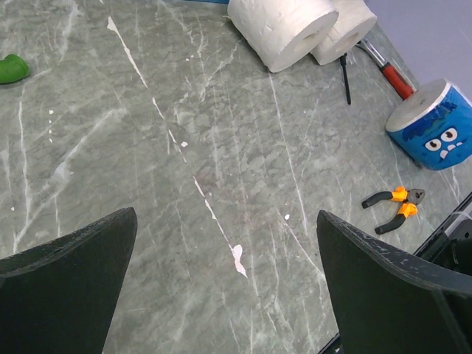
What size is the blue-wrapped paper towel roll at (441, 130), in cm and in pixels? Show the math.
True span ≈ 13.2 cm
Endpoints: (410, 96), (466, 158)
Span in pixels = √((466 - 410)² + (158 - 96)²) = 84 px
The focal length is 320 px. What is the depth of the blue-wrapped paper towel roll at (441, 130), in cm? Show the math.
Distance = focal length × true span / span in pixels = 320 × 13.2 / 84 = 50.3 cm
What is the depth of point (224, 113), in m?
0.39
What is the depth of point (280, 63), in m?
0.44
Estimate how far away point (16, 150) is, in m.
0.26
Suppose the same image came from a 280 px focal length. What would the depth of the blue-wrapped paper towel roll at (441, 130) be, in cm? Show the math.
Distance = focal length × true span / span in pixels = 280 × 13.2 / 84 = 44.0 cm
